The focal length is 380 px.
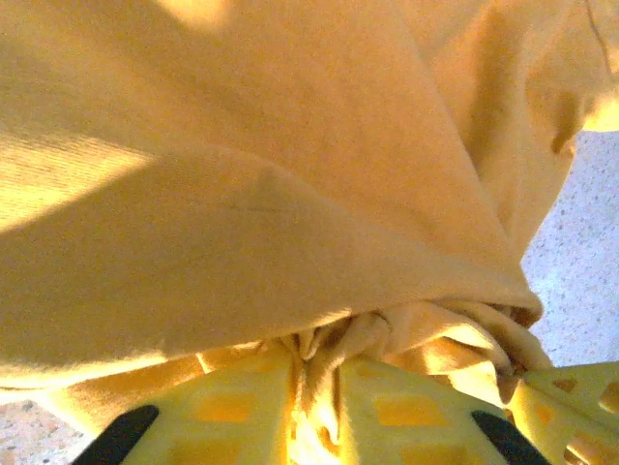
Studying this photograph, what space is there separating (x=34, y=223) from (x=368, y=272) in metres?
0.079

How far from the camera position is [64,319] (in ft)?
0.277

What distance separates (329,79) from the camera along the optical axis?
12.3 centimetres

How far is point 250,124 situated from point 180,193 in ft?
0.115

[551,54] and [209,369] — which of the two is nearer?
[209,369]

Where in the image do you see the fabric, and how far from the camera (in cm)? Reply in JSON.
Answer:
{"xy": [387, 328], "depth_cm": 8.5}

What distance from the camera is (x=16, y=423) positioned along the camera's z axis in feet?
0.336

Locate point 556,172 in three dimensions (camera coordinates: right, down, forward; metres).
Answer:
(0.147, -0.035, 0.222)

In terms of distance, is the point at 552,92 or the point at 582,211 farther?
the point at 582,211

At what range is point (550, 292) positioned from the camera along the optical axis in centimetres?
24.8

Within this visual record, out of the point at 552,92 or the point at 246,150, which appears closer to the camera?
the point at 246,150

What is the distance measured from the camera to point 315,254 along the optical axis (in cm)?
8.9

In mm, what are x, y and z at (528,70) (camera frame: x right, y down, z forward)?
(119, -88, 202)

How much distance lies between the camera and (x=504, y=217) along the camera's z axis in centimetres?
18.2

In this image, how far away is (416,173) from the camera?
0.126 m

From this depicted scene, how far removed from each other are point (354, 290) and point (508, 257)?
0.239ft

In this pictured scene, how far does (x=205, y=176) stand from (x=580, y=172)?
0.913 feet

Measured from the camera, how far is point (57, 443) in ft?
0.351
